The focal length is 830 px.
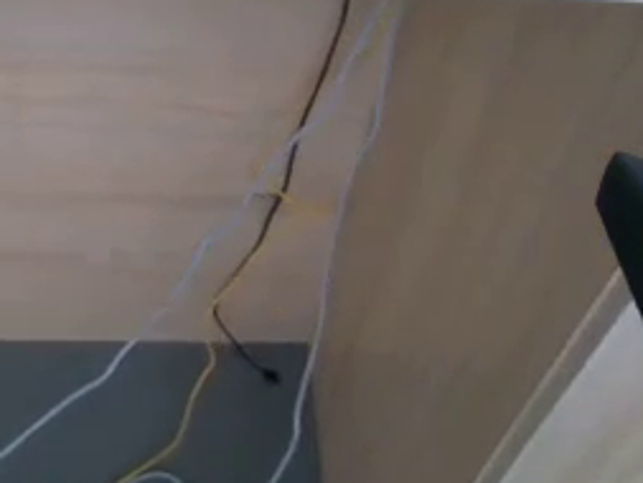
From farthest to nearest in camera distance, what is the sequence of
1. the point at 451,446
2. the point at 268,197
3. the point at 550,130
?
the point at 268,197
the point at 451,446
the point at 550,130

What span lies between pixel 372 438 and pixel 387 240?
0.731 ft

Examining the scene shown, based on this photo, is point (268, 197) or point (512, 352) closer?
point (512, 352)

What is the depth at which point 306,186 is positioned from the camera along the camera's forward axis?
102.3 cm

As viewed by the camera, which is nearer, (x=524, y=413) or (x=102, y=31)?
(x=524, y=413)

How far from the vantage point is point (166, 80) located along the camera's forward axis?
886 millimetres

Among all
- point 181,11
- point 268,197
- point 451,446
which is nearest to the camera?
point 451,446

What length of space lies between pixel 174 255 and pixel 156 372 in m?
0.19

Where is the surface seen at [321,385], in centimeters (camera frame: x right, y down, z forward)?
(-0.7, 19.7, 117.1)

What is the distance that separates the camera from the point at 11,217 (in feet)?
3.34

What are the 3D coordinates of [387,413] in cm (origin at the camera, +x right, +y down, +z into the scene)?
(6.3, 17.8, 89.6)

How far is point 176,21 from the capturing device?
835 mm

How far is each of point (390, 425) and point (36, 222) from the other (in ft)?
1.63

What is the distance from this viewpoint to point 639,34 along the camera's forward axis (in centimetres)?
47.5

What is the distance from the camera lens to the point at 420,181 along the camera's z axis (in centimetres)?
79.4

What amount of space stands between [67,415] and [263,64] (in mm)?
565

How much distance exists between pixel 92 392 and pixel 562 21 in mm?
840

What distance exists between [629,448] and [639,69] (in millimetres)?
284

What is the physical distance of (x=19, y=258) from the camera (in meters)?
1.08

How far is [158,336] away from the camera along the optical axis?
123.3 centimetres

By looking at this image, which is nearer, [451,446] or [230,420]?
[451,446]

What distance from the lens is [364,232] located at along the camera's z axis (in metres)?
0.96

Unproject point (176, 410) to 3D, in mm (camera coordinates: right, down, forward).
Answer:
(-205, 234, 1160)
